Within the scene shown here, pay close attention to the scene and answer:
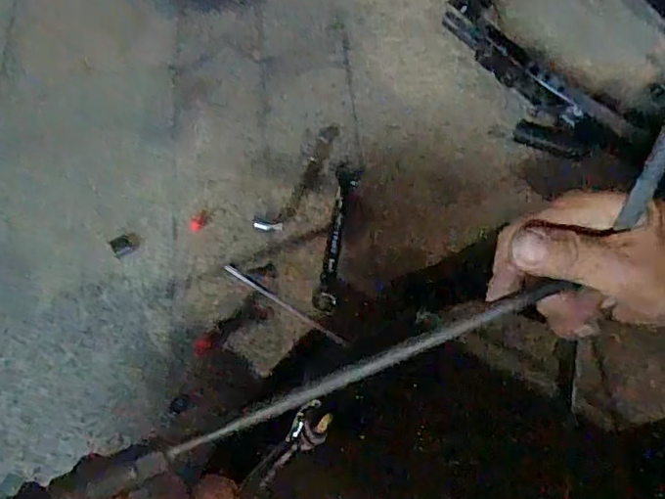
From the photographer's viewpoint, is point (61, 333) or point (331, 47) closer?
point (61, 333)

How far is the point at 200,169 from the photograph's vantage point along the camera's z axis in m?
0.624

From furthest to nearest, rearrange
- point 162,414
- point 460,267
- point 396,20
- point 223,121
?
point 396,20, point 223,121, point 460,267, point 162,414

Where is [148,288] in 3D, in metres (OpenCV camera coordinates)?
(-0.179, 0.037, 0.572)

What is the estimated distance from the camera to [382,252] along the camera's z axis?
60.1cm

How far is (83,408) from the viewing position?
524 mm

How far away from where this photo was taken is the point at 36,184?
61.1 cm

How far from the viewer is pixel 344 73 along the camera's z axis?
68.1 cm

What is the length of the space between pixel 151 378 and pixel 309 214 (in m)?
0.221

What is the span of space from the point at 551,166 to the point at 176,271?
0.410 m

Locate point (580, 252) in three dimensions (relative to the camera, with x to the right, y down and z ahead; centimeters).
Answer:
(11.7, 0.2, 27.9)

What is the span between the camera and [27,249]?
0.583 meters

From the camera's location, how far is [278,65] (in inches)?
26.52

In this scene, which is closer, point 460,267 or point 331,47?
point 460,267

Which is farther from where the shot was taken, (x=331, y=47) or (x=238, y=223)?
(x=331, y=47)

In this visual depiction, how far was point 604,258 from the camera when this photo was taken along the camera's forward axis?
0.900ft

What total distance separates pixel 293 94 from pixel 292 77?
0.068ft

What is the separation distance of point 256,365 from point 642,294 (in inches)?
14.01

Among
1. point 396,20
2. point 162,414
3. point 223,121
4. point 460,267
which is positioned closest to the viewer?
point 162,414

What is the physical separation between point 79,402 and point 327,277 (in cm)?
25.2

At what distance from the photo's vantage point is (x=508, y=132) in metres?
0.659

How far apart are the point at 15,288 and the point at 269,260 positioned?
24.3 centimetres

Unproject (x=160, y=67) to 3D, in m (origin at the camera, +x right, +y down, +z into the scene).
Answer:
(-0.201, -0.213, 0.689)
